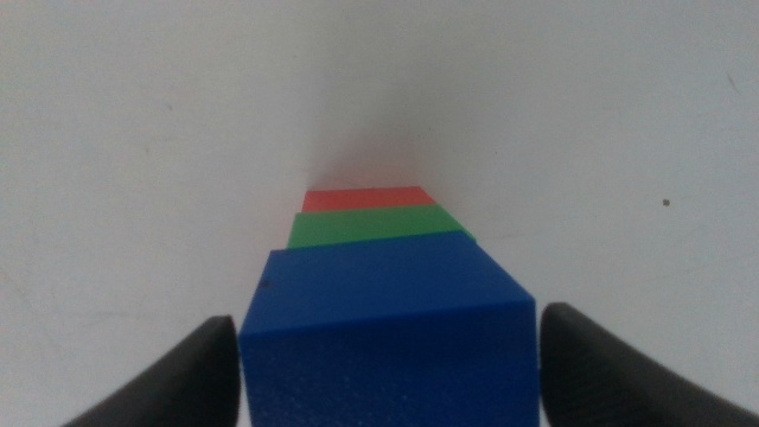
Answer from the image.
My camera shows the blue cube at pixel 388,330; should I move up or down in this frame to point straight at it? up
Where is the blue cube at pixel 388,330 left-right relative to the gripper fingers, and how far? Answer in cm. 0.3 cm left
